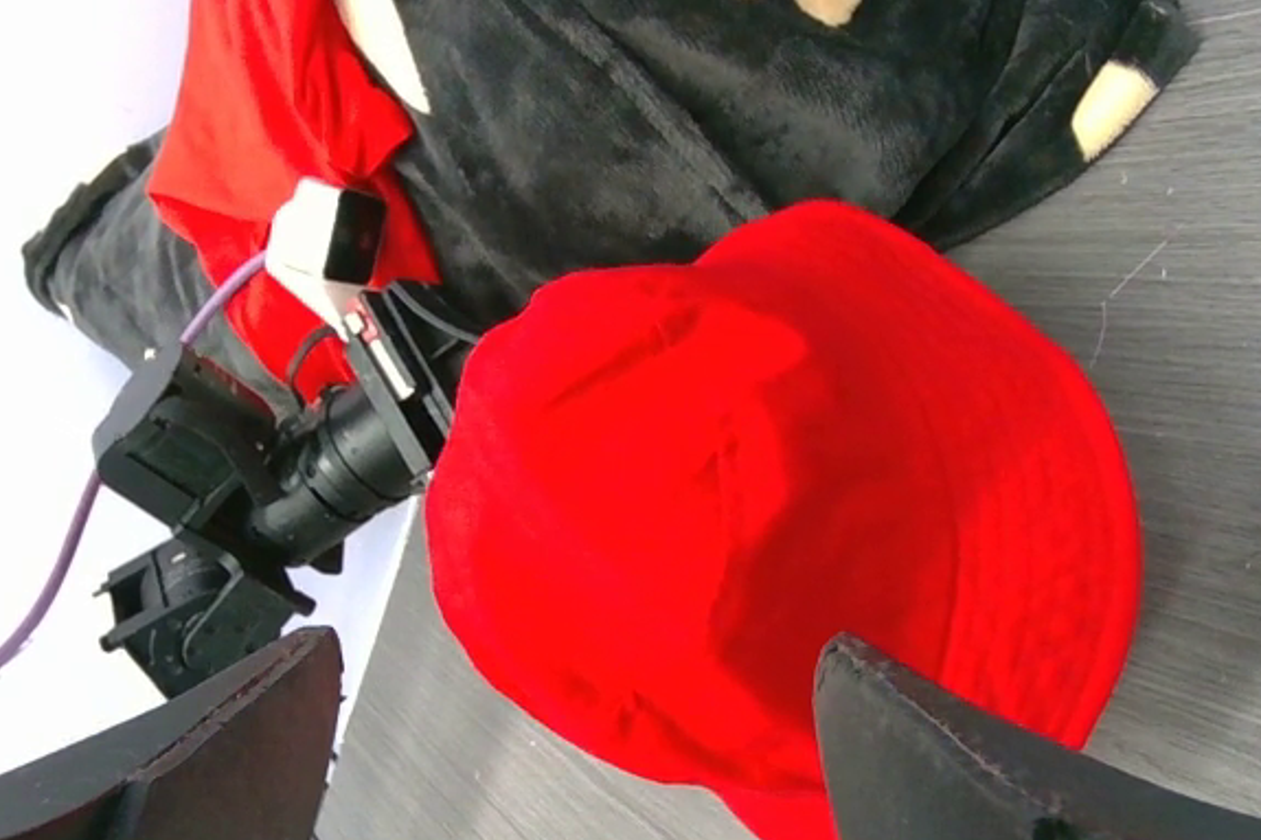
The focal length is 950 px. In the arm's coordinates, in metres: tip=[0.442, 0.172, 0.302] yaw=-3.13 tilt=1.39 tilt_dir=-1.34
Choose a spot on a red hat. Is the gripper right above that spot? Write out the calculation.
Red hat: at (784, 455)
Spot straight below the gripper: (1216, 807)
Offset right in the picture ≈ -0.015 m
Offset up in the picture ≈ 0.069 m
Picture right, in the arm's axes = (cos(yaw), sin(yaw)) = (cos(-3.13), sin(-3.13)) = (-1.000, -0.012)
Picture up, in the arm's axes = (-sin(yaw), cos(yaw)) = (0.012, -1.000)
Move = offset right × picture right + offset up × picture up = -0.015 × (-1.000, -0.012) + 0.069 × (0.012, -1.000) = (0.016, -0.069) m
Target = tip + move = (0.442, 0.172) + (0.016, -0.069) = (0.458, 0.103) m
Distance to move = √(0.016² + (-0.069)²) = 0.071 m
Lined up (within 0.02 m)? 0.071 ≥ 0.02, so no
